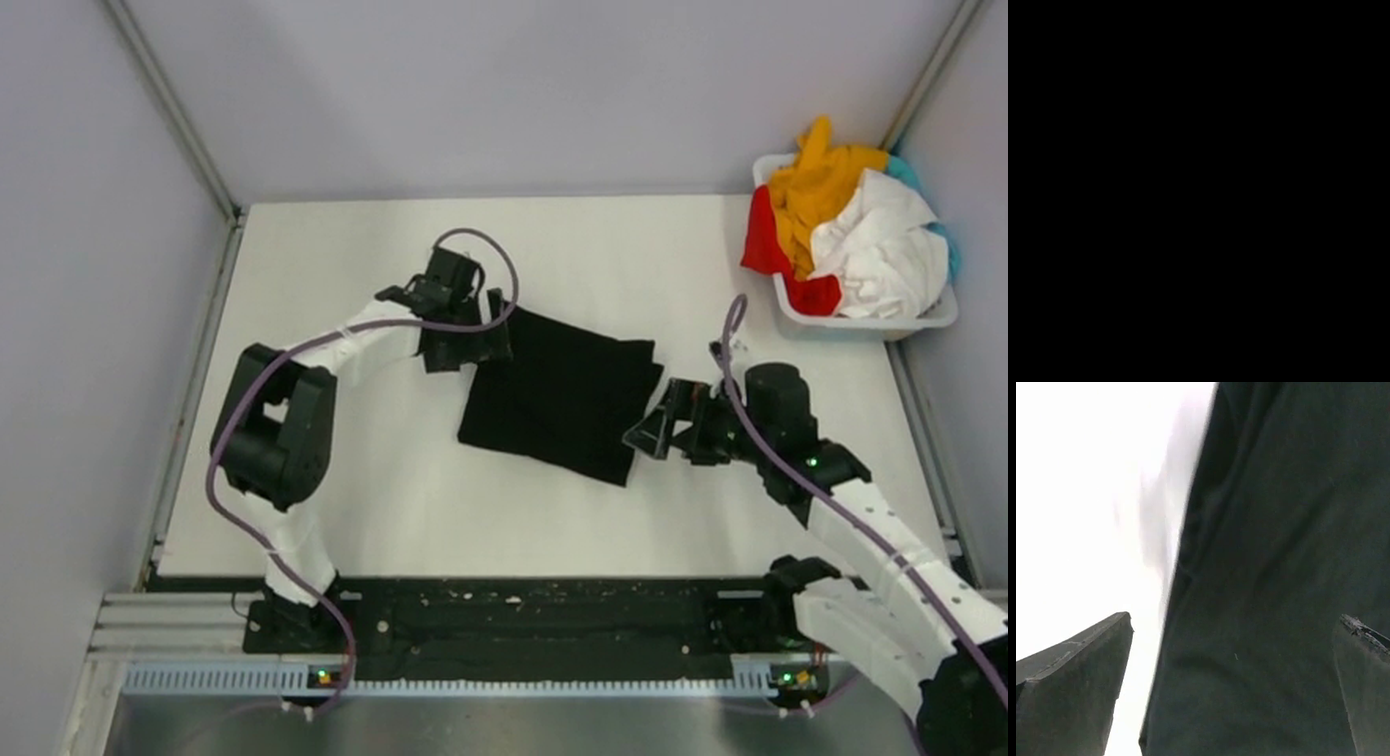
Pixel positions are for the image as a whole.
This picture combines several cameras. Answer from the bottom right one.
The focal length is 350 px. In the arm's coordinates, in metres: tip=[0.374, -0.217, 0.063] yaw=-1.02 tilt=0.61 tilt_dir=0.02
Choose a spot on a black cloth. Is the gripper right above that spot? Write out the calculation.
Black cloth: at (1333, 545)
Going straight down, the gripper lands at: (1200, 586)
Error right in the picture ~ 0.080 m
Error up in the picture ~ 0.017 m
Picture right, in the arm's axes = (cos(yaw), sin(yaw)) = (cos(-1.02), sin(-1.02)) = (0.523, -0.852)
Picture up, in the arm's axes = (-sin(yaw), cos(yaw)) = (0.852, 0.523)
Move = error right * picture right + error up * picture up = 0.080 * (0.523, -0.852) + 0.017 * (0.852, 0.523) = (0.056, -0.059) m
Target = tip + move = (0.374, -0.217) + (0.056, -0.059) = (0.430, -0.276) m
Length of the move = sqrt(0.056**2 + (-0.059)**2) = 0.081 m
Lined up (within 0.02 m)? 0.081 >= 0.02, so no
